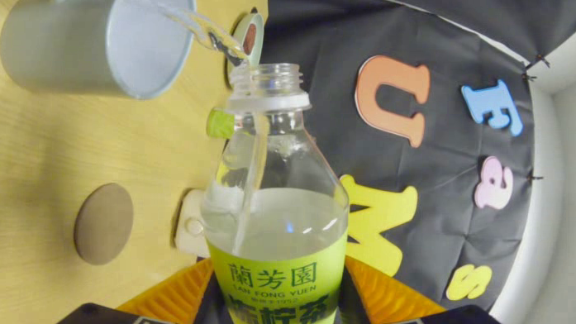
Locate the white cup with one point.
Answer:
(95, 35)

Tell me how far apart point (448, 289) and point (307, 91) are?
99.8 cm

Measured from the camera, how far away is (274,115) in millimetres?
100

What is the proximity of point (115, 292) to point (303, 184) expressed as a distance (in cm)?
32.1

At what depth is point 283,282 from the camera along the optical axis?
9.7 cm

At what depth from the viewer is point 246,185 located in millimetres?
98

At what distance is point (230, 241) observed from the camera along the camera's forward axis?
0.315 feet

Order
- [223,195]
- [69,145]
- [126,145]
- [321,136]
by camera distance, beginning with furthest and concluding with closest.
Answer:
1. [321,136]
2. [126,145]
3. [69,145]
4. [223,195]

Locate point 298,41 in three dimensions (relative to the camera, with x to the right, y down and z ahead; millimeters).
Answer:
(35, -432, 757)

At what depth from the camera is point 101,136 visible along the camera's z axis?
213 mm

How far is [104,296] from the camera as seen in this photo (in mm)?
214

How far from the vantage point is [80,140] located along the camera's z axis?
0.182m

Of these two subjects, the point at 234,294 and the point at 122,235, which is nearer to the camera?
the point at 234,294

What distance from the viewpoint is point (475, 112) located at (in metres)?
0.831

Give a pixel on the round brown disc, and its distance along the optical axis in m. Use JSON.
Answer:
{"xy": [103, 223], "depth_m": 0.231}

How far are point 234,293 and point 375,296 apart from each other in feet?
0.206

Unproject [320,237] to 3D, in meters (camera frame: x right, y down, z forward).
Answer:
(0.012, 0.033, 0.097)

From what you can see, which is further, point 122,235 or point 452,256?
point 452,256

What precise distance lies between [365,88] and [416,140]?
25.6 cm
